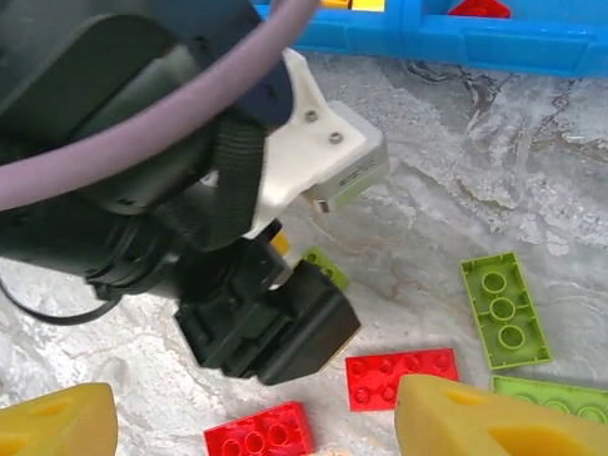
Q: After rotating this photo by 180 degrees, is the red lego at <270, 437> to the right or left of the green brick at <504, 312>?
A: Right
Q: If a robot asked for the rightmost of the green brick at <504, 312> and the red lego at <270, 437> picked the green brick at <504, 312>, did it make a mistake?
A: No
